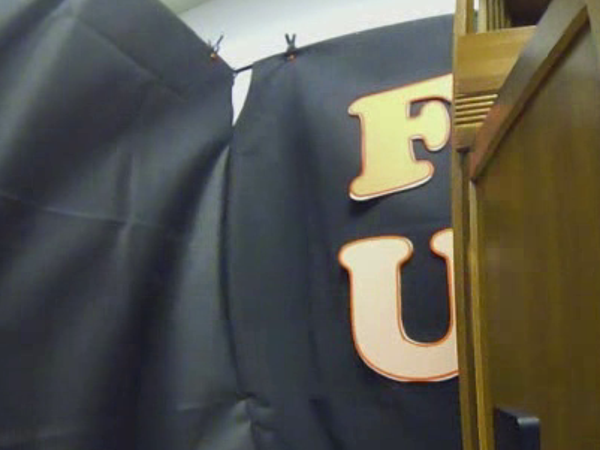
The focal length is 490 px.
1. Please tell me the depth of the point at 346,447 as seen from the camera. I need it in millimeters.
931
2. What is the distance between the camera and the point at 213,54? I need it in millimeters.
1285
3. Pick the nearer of the point at 410,171 and the point at 213,166.
point at 410,171
4. which one closer to camera, the point at 198,416 or the point at 496,81?
point at 496,81
5. Tell me if the point at 425,177 is beyond 400 millimeters from the camera.
yes
